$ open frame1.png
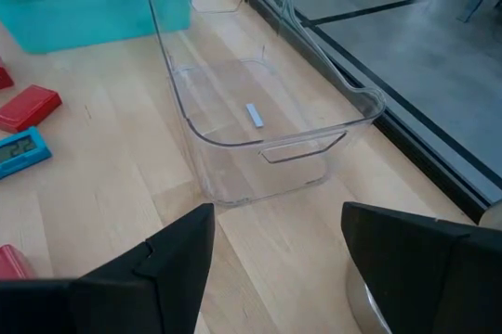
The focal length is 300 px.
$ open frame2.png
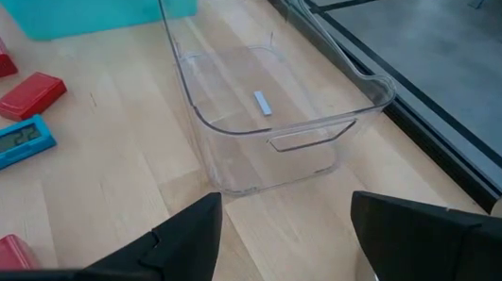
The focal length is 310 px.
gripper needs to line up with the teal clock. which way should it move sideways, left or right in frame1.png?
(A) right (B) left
B
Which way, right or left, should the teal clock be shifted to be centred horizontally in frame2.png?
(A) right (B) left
A
